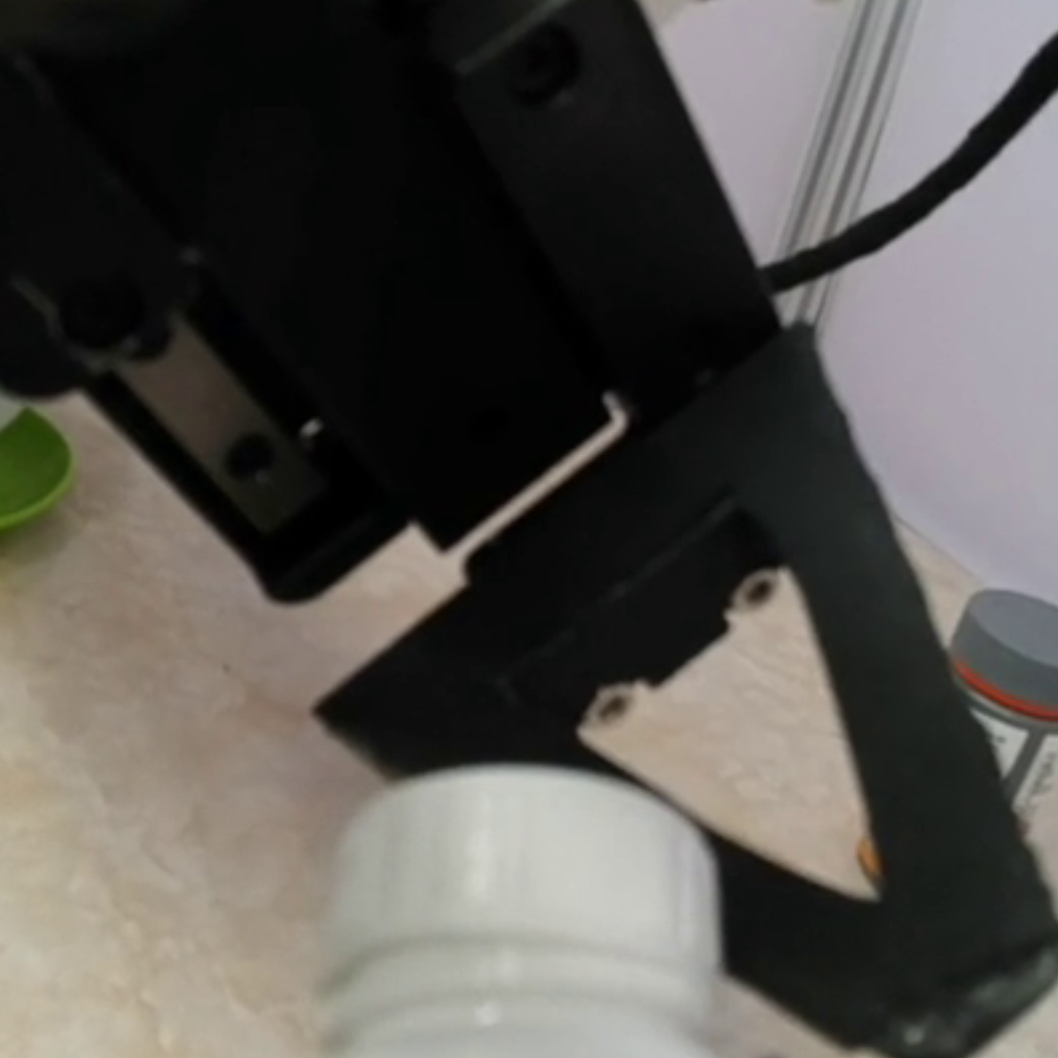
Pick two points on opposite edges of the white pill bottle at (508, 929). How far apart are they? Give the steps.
Physical span ≈ 2.8 cm
Edges: (327, 929), (717, 929)
Span in the image = 717 - 327 = 390 px
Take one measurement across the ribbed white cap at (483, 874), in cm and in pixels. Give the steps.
Physical span ≈ 2.7 cm
Edges: (339, 871), (715, 879)
Span in the image = √((715 - 339)² + (879 - 871)²) = 376 px
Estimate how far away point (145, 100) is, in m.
0.12
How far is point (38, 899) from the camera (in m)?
0.36
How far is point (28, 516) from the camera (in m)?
0.52
